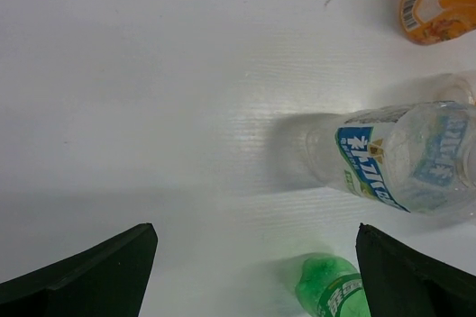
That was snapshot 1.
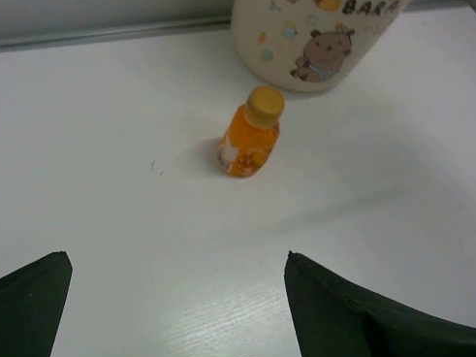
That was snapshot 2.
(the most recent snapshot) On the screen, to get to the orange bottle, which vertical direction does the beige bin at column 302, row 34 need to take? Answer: down
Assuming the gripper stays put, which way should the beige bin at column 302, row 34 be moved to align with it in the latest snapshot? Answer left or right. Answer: left
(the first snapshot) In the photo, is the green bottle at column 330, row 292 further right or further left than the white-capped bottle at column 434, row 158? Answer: left
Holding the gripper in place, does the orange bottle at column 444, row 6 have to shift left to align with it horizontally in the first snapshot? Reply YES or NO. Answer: YES
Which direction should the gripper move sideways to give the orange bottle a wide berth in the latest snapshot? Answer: left
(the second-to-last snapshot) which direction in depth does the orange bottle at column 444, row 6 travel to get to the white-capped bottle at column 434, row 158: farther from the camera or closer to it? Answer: closer
